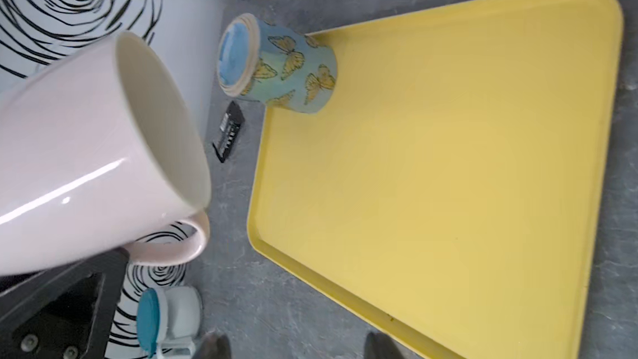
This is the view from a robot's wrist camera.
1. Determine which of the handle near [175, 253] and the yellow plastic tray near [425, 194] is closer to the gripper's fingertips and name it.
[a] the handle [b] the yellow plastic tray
[a]
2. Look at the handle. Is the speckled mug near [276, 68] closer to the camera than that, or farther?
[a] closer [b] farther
[b]
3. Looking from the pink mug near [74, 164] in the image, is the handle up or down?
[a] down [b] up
[a]
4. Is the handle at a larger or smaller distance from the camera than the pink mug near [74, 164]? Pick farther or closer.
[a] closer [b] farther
[b]
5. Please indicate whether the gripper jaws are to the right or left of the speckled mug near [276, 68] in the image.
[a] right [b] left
[a]
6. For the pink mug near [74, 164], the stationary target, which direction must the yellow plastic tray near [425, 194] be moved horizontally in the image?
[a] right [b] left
[b]
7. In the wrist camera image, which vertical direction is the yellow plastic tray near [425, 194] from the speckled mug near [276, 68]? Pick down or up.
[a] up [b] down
[b]
